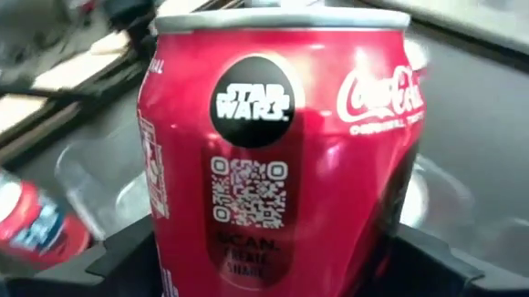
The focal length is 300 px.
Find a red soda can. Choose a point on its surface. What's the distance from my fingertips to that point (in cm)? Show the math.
Where the fingertips would meet: at (268, 216), depth ≈ 10.9 cm
Red soda can: at (13, 217), depth ≈ 28.4 cm
Forward = object depth - fingertip depth = 28.4 - 10.9 = 17.5 cm
Right of the fingertips ≈ -23.0 cm
Down from the fingertips ≈ 3.1 cm
Total distance = √(forward² + right² + down²) = √(17.5² + (-23.0)² + 3.1²) = 29.1 cm
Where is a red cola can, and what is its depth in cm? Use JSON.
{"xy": [283, 104], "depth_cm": 5.4}
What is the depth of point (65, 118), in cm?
51.1
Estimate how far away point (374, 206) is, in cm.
6.3
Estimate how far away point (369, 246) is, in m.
0.067
